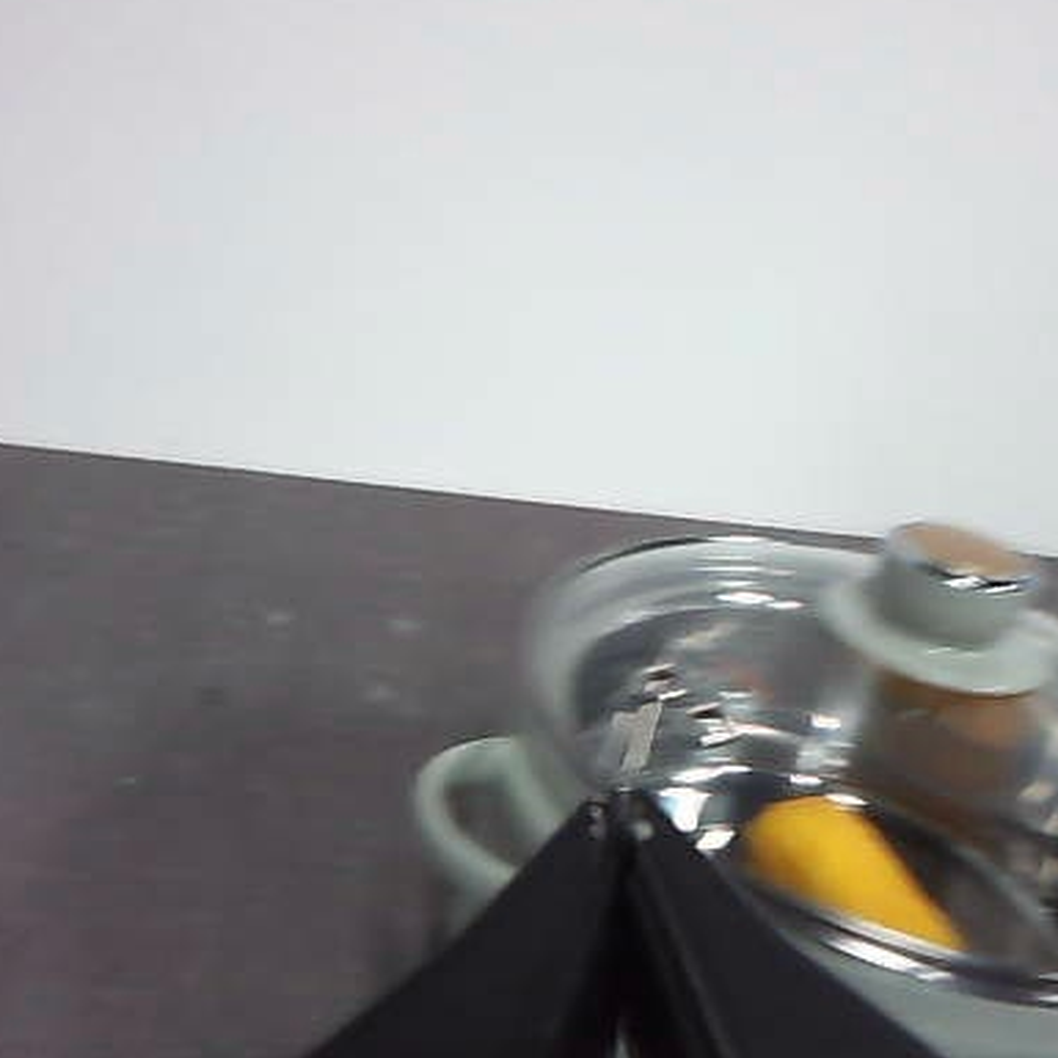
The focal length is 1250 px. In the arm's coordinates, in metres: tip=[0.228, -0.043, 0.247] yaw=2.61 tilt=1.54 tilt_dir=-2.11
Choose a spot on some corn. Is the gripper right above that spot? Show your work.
Corn: at (849, 869)
Spot straight below the gripper: below the image
Error right in the image ≈ 0.108 m
Error up in the image ≈ 0.223 m
Image right, in the arm's axes = (cos(yaw), sin(yaw)) = (cos(2.61), sin(2.61)) = (-0.862, 0.507)
Image up, in the arm's axes = (-sin(yaw), cos(yaw)) = (-0.507, -0.862)
Move = error right * image right + error up * image up = 0.108 * (-0.862, 0.507) + 0.223 * (-0.507, -0.862) = (-0.206, -0.137) m
New position = tip + move = (0.228, -0.043) + (-0.206, -0.137) = (0.022, -0.180) m
Length of the move = sqrt((-0.206)^2 + (-0.137)^2) = 0.247 m
Lined up (within 0.02 m)? 0.247 >= 0.02, so no
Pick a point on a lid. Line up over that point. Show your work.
Lid: at (932, 742)
Spot straight below the gripper: below the image
Error right in the image ≈ 0.129 m
Error up in the image ≈ 0.245 m
Image right, in the arm's axes = (cos(yaw), sin(yaw)) = (cos(2.61), sin(2.61)) = (-0.862, 0.507)
Image up, in the arm's axes = (-sin(yaw), cos(yaw)) = (-0.507, -0.862)
Move = error right * image right + error up * image up = 0.129 * (-0.862, 0.507) + 0.245 * (-0.507, -0.862) = (-0.235, -0.146) m
New position = tip + move = (0.228, -0.043) + (-0.235, -0.146) = (-0.007, -0.189) m
Length of the move = sqrt((-0.235)^2 + (-0.146)^2) = 0.277 m
Lined up before moving (within 0.02 m)? 0.277 >= 0.02, so no
